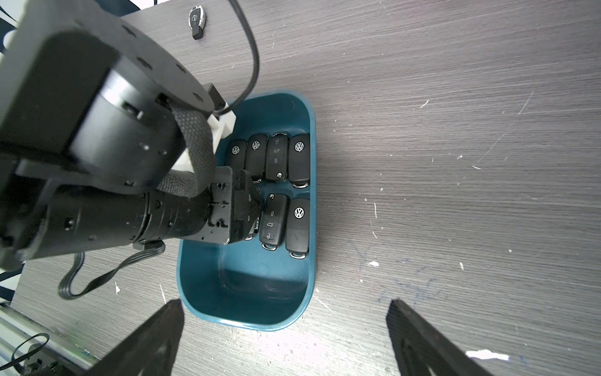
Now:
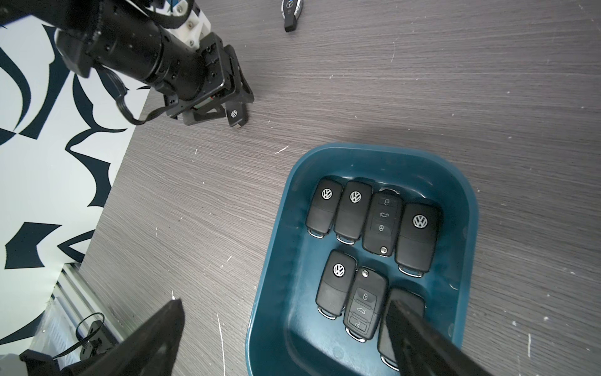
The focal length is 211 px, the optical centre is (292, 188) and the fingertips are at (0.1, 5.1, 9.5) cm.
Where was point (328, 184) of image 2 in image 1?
[235, 143]
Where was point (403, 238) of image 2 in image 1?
[291, 162]
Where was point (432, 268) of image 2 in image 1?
[310, 175]
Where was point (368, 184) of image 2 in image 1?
[266, 135]
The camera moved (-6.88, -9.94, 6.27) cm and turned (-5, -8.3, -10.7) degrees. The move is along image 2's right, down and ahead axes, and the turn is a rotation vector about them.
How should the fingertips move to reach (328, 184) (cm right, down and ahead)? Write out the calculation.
In image 1: (235, 143)
Lens distortion: small
Without the rotation = (235, 143) rotated by (5, 8.3, 10.7) degrees = (277, 118)
Disparity in y = 118 − 184 = -66 px
Pixels from centre = 118 − 188 = -70 px
Depth = (focal length × move down − pixels from centre × move ahead) ÷ disparity = (211 × (-9.94) − (-70) × 6.27) ÷ (-66) = (-2097.34 − (-438.9)) ÷ (-66) = -1658.44 ÷ (-66) = 25.1 cm
Right of the camera = (x − centre x) × depth ÷ focal length = (328 − 292) × 25.1 ÷ 211 = 4.3 cm
Down from the camera = (y − centre y) × depth ÷ focal length = (184 − 188) × 25.1 ÷ 211 = -0.5 cm
Offset = (right, down, depth) − fingertips = (4.3, -0.5, 25.1) − (0.1, 5.1, 9.5) = (4.2, -5.6, 15.6) cm
Would closing now pinch that exact spot? no
